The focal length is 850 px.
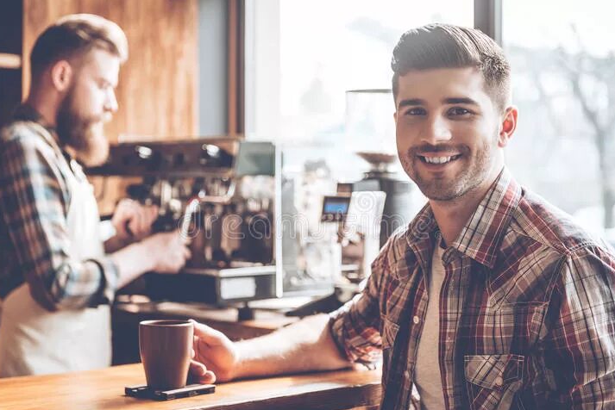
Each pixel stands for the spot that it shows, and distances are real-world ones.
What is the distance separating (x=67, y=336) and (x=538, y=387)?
170cm

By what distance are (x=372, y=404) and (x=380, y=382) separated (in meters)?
0.05

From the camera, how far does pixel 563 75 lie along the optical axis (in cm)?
276

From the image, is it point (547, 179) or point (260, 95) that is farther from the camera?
point (260, 95)

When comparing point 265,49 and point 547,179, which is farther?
point 265,49

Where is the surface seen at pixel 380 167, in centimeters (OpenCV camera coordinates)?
(22, -11, 255)

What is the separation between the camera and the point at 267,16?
14.1ft

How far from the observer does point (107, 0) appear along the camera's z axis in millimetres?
4081

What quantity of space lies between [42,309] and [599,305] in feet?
5.95

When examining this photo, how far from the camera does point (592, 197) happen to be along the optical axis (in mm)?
2689

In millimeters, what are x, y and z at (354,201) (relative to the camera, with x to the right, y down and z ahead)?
(139, -9, 2535)

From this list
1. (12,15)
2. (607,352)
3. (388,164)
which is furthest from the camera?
(12,15)

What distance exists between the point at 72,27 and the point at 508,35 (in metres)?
1.47

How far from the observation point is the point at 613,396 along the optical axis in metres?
1.34

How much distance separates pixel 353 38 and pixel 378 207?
1426 millimetres

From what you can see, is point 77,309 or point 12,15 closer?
point 77,309

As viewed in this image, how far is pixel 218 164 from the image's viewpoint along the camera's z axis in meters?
3.17

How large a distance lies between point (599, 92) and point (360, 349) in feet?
4.25

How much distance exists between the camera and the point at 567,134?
2754 mm

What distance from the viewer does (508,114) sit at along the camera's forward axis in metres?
1.72

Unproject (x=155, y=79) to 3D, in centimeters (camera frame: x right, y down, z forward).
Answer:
(-76, -62, 425)

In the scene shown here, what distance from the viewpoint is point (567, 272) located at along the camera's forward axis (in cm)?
143

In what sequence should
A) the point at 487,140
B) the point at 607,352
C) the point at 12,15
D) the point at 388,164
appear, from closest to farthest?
1. the point at 607,352
2. the point at 487,140
3. the point at 388,164
4. the point at 12,15
